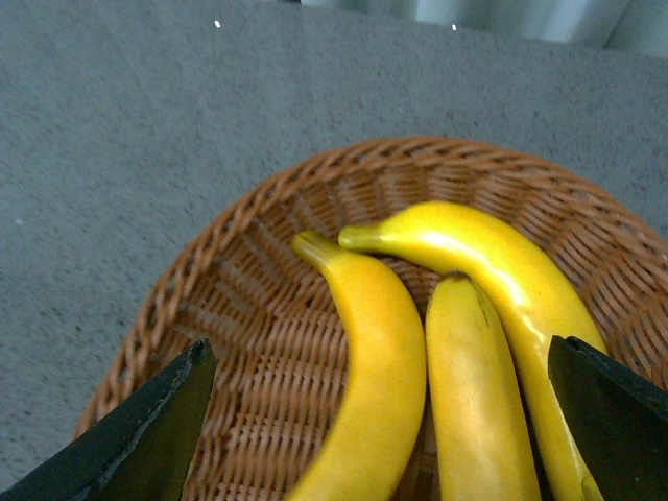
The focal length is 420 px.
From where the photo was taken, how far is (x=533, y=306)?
0.189 m

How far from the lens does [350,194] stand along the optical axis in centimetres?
22.8

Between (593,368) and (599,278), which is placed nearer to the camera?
(593,368)

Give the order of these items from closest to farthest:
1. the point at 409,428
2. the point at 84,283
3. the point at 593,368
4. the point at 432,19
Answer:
the point at 593,368
the point at 409,428
the point at 84,283
the point at 432,19

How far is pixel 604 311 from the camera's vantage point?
20.3 centimetres

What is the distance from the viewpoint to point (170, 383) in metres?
0.082

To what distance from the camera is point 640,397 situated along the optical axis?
0.243 feet

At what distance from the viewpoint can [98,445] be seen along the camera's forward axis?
66 mm

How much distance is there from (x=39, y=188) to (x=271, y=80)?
0.194 meters

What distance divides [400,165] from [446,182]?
0.090ft

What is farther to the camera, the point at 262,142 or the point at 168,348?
the point at 262,142

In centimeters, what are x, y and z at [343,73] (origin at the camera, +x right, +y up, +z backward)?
(0.7, 15.0, -34.2)

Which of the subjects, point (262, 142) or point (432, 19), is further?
point (432, 19)

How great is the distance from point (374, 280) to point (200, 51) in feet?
0.944

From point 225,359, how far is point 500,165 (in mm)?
169

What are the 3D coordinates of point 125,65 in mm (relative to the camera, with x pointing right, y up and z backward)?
(-184, 167, -362)

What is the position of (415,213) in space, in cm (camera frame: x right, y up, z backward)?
(4.3, 2.2, -22.0)

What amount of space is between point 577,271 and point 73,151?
351mm

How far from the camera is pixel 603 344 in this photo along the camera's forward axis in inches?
7.27

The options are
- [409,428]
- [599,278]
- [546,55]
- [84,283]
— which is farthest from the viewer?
[546,55]

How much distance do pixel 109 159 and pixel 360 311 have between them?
23.5cm

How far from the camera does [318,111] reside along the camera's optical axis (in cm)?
32.2

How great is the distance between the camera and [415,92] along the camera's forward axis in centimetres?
32.6
